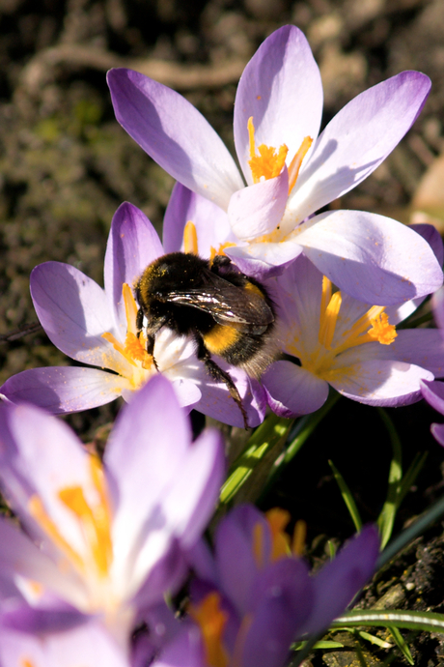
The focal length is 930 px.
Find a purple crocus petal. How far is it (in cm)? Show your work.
Pixel: (145, 454)
Edges: (118, 557), (164, 379)
Span in pixels = √((164 − 118)² + (557 − 379)²) = 184 px
Real span ≈ 2.1 cm
Depth = focal length × real span / span in pixels = 930 × 2.1 / 184 = 10.6 cm
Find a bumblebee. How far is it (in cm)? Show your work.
Pixel: (209, 312)
Edges: (146, 268), (273, 359)
Span in pixels = √((273 − 146)² + (359 − 268)²) = 156 px
Real span ≈ 2.3 cm
Depth = focal length × real span / span in pixels = 930 × 2.3 / 156 = 13.7 cm
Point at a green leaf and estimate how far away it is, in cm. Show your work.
Pixel: (392, 482)
Edges: (381, 549), (384, 410)
Span in pixels = √((384 − 381)² + (549 − 410)²) = 139 px
Real span ≈ 2.1 cm
Depth = focal length × real span / span in pixels = 930 × 2.1 / 139 = 14.1 cm
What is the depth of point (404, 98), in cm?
14.3
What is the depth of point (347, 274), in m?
0.138
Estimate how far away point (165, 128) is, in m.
0.149
